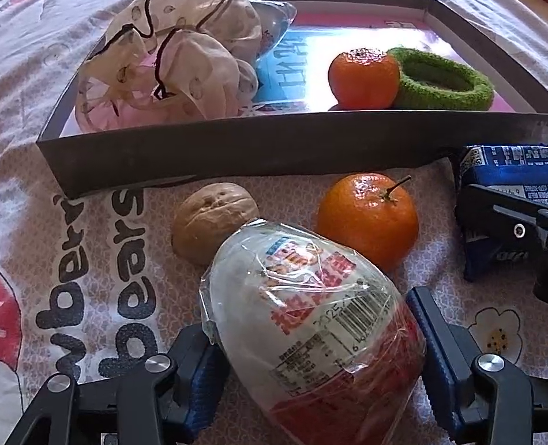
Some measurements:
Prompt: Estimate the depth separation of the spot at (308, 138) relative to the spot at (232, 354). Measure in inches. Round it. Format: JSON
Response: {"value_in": 3}

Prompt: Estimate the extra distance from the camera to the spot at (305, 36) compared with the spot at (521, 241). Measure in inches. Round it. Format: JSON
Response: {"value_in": 6}

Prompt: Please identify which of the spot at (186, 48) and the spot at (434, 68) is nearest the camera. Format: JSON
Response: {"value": "spot at (186, 48)"}

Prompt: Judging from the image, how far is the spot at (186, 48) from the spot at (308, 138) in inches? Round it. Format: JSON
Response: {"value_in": 3}

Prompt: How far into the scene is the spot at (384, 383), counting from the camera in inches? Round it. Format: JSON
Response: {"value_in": 3}

